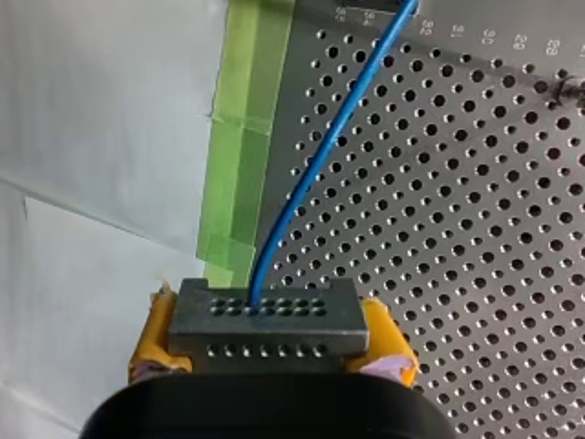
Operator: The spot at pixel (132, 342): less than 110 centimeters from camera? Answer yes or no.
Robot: yes
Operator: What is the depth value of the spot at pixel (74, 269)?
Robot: approximately 51.8 centimeters
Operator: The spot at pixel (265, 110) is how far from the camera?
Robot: approximately 42.4 centimeters
